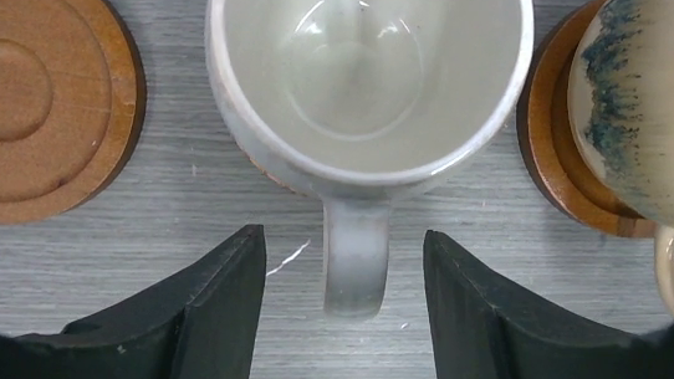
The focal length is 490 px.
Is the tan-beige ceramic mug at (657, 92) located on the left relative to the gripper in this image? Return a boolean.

false

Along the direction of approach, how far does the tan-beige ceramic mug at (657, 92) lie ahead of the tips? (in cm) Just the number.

2.2

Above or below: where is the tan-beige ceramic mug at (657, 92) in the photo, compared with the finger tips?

above

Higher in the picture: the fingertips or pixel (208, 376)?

the fingertips

